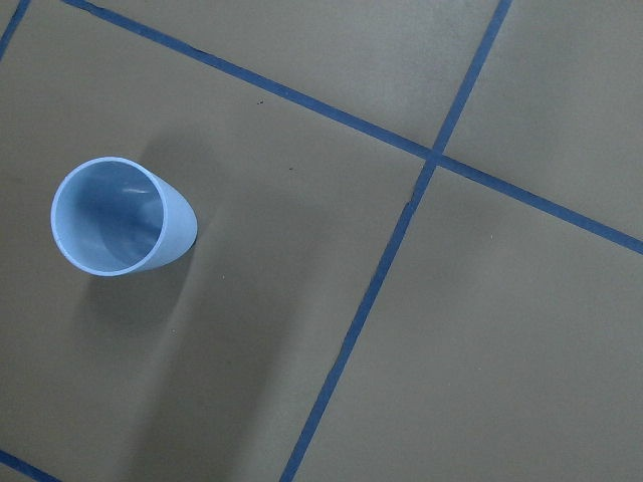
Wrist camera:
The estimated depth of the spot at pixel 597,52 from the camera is 40.1 centimeters.
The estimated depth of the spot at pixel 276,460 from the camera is 39.8 centimeters.
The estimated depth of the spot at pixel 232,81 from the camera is 41.3 centimeters.
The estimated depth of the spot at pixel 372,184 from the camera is 40.4 centimeters.
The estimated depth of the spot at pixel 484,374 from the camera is 39.3 centimeters.
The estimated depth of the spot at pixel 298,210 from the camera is 40.6 centimeters.
